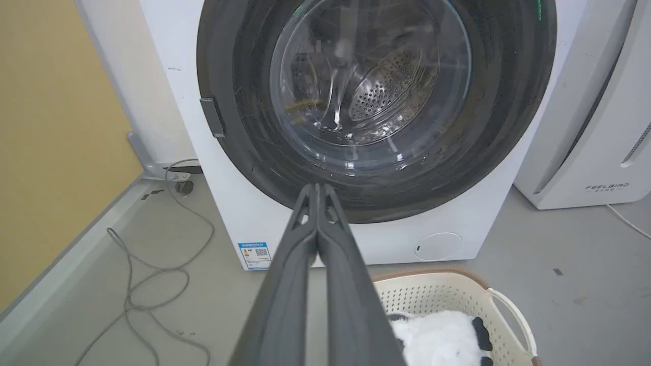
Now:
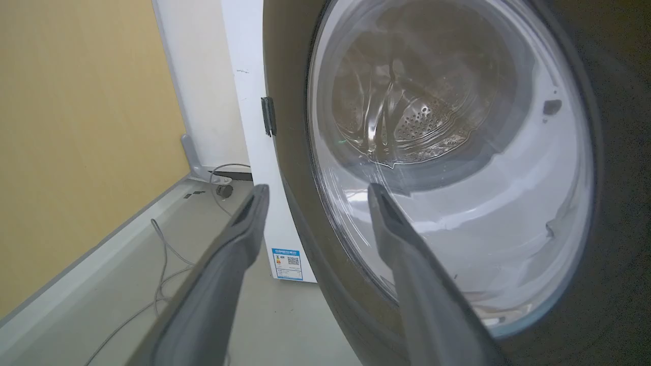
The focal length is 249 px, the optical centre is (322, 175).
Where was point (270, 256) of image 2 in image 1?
[238, 251]
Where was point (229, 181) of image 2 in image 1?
[187, 176]
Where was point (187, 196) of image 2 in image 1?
[144, 197]
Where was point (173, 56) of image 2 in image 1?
[104, 47]
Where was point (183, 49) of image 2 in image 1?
[114, 39]
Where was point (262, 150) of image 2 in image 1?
[210, 149]
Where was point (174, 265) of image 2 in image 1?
[139, 272]
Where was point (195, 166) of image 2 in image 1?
[148, 165]
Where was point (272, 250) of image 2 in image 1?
[239, 245]
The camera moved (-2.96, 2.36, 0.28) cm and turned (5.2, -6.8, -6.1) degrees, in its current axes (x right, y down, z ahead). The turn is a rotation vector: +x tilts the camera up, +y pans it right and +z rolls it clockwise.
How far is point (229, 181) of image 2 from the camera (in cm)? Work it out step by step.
Same point in image 1: (187, 176)
Lens distortion: small
Corrected for the turn = (187, 176) rotated by (-5.2, 6.8, 6.1) degrees = (222, 186)
Parallax in x = 222 - 229 = -7 px, too small to triangulate
Depth by eye: about 106.5 cm
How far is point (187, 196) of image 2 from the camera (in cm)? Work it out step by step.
Same point in image 1: (144, 197)
Lens distortion: small
Corrected for the turn = (144, 197) rotated by (-5.2, 6.8, 6.1) degrees = (182, 201)
Parallax in x = 182 - 187 = -5 px, too small to triangulate
Depth by eye: about 108.4 cm
